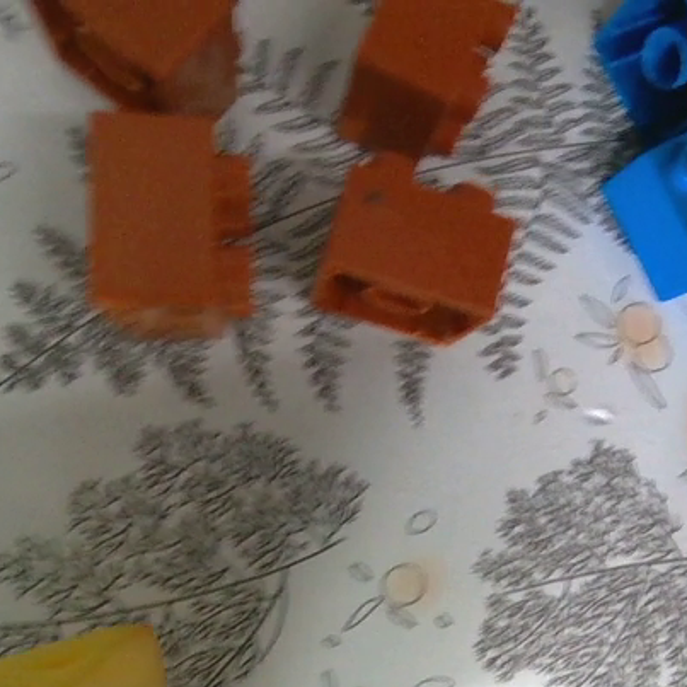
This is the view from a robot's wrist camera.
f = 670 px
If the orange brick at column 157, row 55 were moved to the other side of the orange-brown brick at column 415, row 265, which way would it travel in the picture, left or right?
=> right
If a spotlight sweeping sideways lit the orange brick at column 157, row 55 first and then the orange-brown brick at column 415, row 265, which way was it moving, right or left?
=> right
